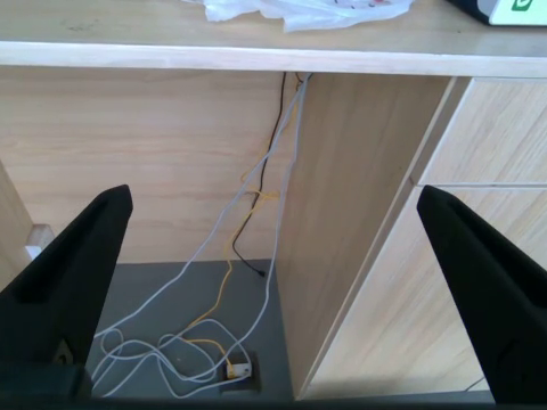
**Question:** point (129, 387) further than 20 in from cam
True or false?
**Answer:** true

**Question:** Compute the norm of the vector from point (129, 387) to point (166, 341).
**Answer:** about 15.6 cm

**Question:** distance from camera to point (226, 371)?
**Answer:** about 107.0 cm

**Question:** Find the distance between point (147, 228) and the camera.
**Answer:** about 115.2 cm

